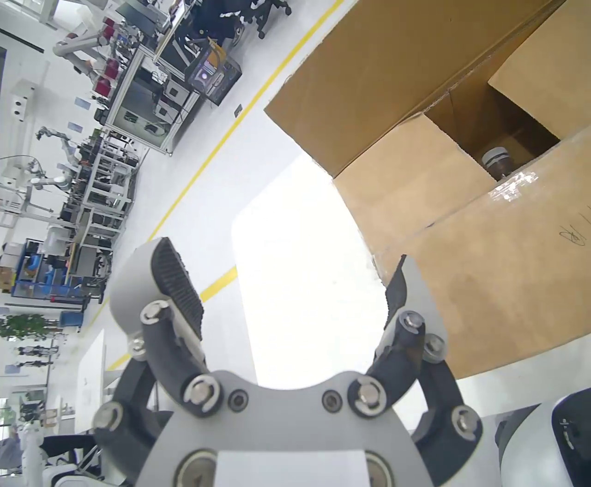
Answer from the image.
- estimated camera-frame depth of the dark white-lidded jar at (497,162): 27.6 cm
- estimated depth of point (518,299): 14.9 cm
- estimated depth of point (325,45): 19.7 cm
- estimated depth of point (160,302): 8.6 cm
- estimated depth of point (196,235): 216.0 cm
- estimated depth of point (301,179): 55.3 cm
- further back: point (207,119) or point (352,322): Point (207,119)
